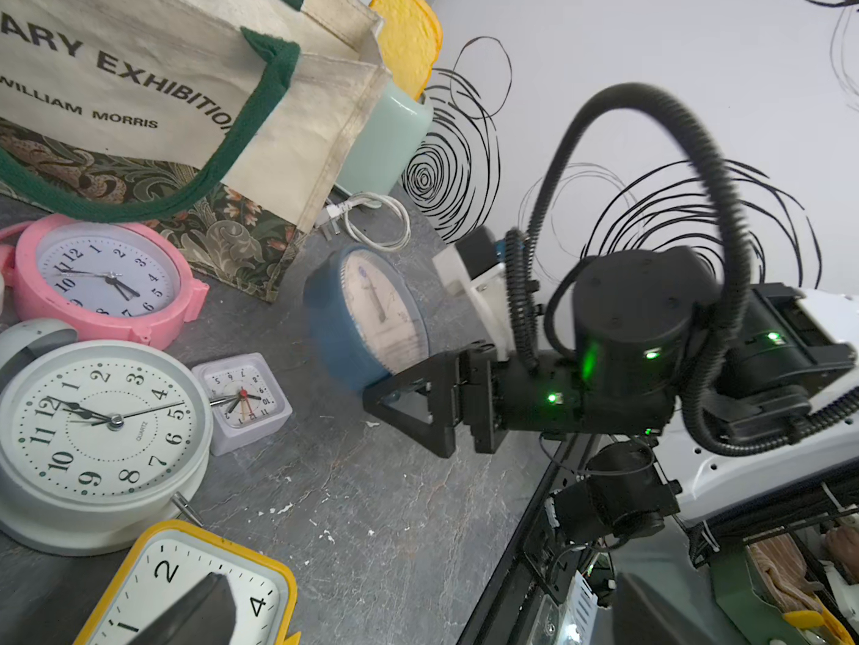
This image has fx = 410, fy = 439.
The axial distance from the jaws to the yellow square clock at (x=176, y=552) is 0.102 m.
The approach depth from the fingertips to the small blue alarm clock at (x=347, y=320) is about 0.205 m.
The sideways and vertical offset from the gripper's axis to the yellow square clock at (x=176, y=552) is 0.143 m to the left and 0.114 m down.
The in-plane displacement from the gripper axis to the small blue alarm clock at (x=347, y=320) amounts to 0.053 m to the left and 0.020 m down.
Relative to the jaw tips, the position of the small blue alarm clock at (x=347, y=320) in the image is higher.
